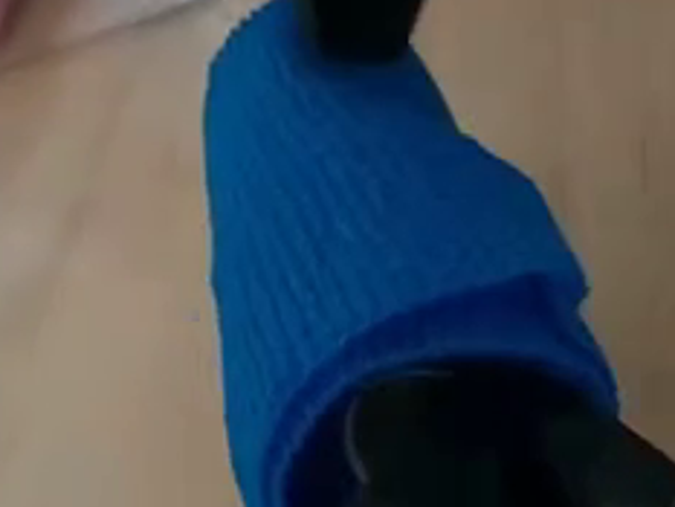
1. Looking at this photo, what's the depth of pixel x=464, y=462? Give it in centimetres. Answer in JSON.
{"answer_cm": 7.8}
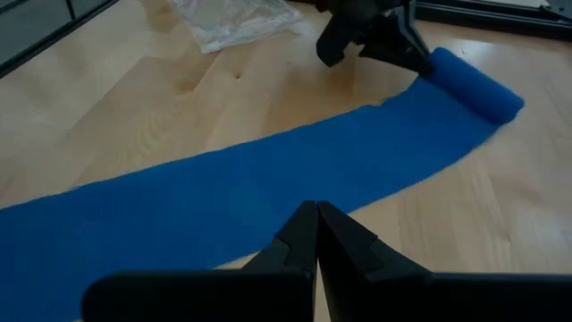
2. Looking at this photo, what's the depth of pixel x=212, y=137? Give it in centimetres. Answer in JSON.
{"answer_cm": 27.2}
